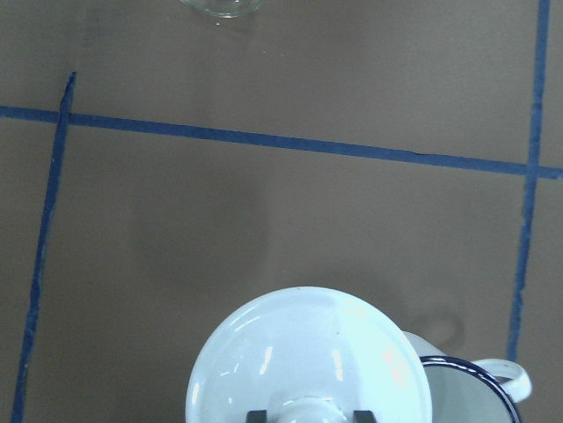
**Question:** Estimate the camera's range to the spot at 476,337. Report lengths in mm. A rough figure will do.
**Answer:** It's about 338mm away.

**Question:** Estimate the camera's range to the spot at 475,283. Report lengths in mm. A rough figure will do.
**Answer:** It's about 339mm away.

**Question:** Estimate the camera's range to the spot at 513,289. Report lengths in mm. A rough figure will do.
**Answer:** It's about 339mm away.

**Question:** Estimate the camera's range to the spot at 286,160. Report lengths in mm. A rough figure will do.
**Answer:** It's about 340mm away.

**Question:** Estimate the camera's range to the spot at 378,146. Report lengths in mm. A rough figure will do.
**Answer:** It's about 343mm away.

